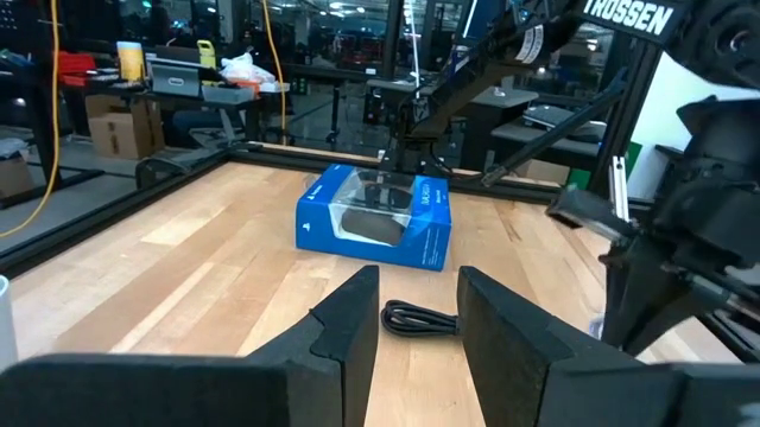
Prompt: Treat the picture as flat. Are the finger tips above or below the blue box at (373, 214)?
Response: Below.

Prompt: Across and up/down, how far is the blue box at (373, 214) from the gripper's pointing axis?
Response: 23 millimeters to the left, 96 millimeters down.

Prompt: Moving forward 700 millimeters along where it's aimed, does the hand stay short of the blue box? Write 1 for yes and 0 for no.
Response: 0

